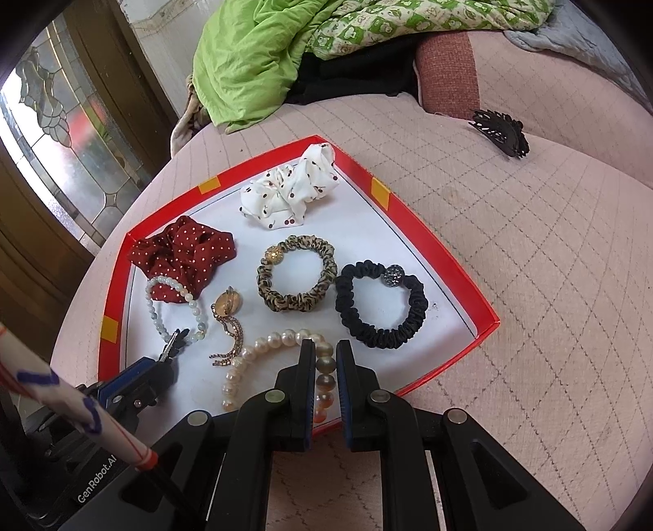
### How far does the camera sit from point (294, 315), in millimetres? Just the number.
156

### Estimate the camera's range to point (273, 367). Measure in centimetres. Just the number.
14

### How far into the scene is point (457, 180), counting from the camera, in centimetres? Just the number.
21

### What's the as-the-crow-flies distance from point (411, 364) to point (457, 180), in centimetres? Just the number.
19

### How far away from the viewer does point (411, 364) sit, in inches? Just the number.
5

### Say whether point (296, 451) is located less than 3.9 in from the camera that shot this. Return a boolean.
true

